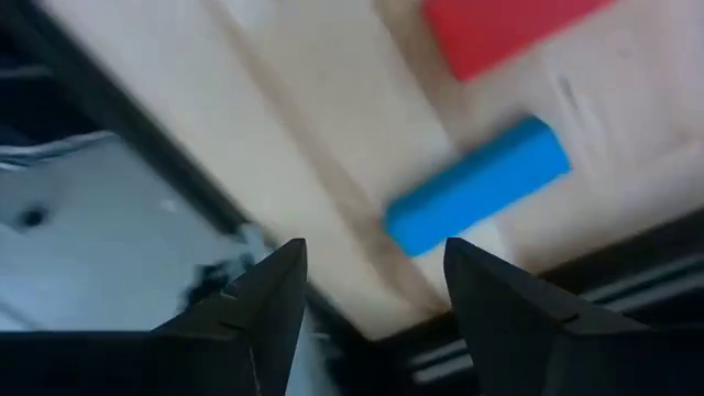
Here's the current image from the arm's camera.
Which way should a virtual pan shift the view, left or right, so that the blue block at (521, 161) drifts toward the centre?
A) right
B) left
A

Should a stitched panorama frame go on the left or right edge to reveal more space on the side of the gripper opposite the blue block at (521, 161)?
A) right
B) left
B

